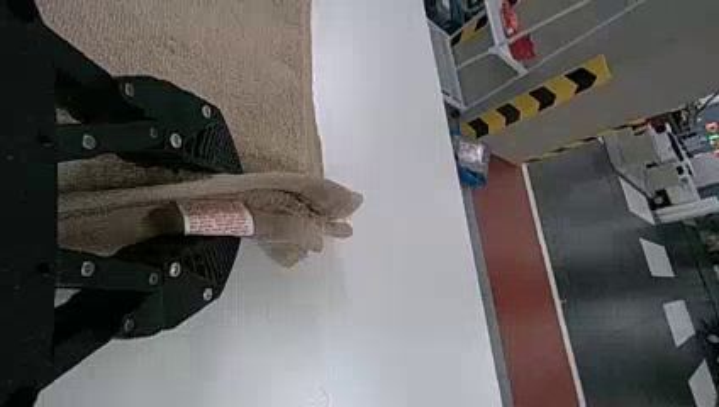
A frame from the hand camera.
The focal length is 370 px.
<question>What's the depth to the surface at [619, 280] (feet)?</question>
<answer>12.7 feet.</answer>
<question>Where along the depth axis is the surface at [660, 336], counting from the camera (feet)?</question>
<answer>14.0 feet.</answer>
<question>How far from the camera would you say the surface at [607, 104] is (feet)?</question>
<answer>6.3 feet.</answer>
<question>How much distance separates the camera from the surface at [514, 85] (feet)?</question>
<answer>6.5 feet.</answer>
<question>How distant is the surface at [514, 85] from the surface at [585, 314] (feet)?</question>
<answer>6.7 feet.</answer>
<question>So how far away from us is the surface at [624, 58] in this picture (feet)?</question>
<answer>5.4 feet.</answer>
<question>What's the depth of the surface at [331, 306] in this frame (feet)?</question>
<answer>0.8 feet.</answer>
